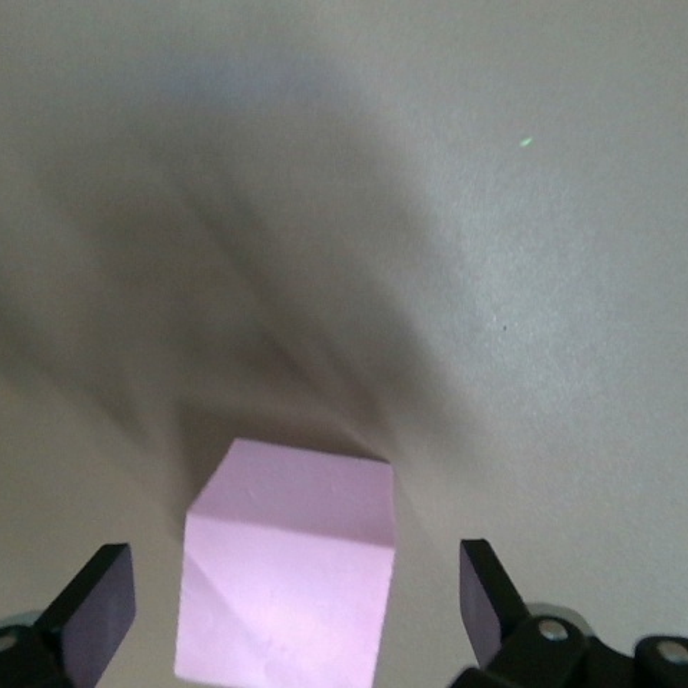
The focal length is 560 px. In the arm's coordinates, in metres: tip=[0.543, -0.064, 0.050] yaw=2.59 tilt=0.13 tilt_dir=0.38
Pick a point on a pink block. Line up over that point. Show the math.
Pink block: at (287, 572)
Where the gripper would land: (297, 548)
Offset right in the picture ≈ -0.003 m
Offset up in the picture ≈ -0.005 m
Picture right, in the arm's axes = (cos(yaw), sin(yaw)) = (cos(2.59), sin(2.59)) = (-0.852, 0.524)
Picture up, in the arm's axes = (-sin(yaw), cos(yaw)) = (-0.524, -0.852)
Move = offset right × picture right + offset up × picture up = -0.003 × (-0.852, 0.524) + (-0.005) × (-0.524, -0.852) = (0.005, 0.003) m
Target = tip + move = (0.543, -0.064) + (0.005, 0.003) = (0.548, -0.061) m
Distance to move = √(0.005² + 0.003²) = 0.006 m
Lined up before moving (within 0.02 m)? 0.006 < 0.02, so yes
